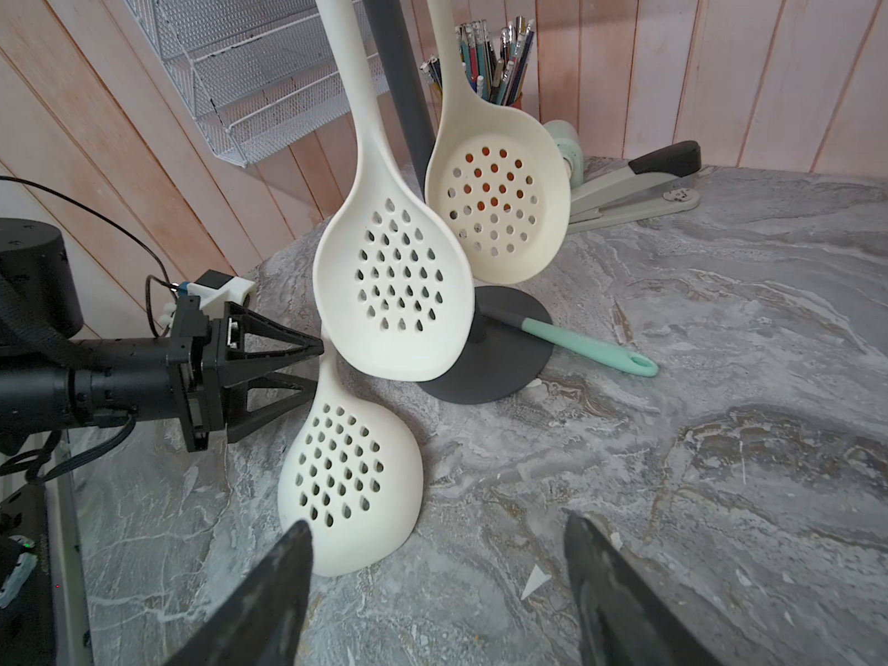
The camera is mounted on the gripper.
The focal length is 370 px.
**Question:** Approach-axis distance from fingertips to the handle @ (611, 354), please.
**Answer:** 0.189 meters

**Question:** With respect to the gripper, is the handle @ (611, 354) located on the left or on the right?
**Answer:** right

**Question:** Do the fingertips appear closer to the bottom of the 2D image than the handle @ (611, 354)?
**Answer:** yes

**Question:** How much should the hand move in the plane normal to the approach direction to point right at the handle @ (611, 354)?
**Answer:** 0.128 meters right; 0.058 meters down

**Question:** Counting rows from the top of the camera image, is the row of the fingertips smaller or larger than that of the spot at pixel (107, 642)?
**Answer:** smaller

